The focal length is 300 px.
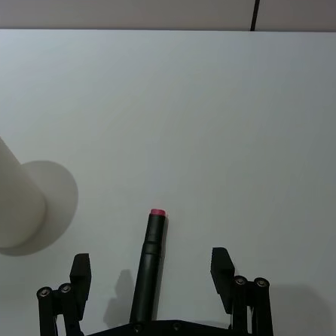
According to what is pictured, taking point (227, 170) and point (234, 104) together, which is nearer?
point (227, 170)

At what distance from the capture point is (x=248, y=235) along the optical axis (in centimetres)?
24.7

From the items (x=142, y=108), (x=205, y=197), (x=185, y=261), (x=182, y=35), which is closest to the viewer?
(x=185, y=261)

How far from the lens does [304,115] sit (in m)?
0.300

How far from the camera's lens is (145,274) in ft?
0.717

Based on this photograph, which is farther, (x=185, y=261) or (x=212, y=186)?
(x=212, y=186)

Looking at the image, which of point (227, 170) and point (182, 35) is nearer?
point (227, 170)

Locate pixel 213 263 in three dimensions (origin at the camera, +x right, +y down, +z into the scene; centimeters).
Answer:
(2.4, 5.1, 16.0)

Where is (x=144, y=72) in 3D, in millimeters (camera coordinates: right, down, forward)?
(-28, -111, 345)

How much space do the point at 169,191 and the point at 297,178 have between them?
4.44 inches

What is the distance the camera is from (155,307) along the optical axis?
22.5 cm

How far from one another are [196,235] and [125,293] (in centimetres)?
7.4

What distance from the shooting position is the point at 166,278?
0.769ft

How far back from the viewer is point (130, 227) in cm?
25.7

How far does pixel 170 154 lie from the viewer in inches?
11.39

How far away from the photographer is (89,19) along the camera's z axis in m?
0.371

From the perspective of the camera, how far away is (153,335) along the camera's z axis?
112mm

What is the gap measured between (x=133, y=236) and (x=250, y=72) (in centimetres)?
21.6

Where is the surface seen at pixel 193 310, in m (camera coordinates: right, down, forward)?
(0.019, 0.107, 0.223)

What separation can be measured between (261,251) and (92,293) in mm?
138

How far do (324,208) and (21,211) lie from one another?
0.795 ft

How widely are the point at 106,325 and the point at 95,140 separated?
174 millimetres

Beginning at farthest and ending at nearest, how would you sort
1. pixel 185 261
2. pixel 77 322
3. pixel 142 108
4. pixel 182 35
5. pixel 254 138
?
pixel 182 35, pixel 142 108, pixel 254 138, pixel 185 261, pixel 77 322
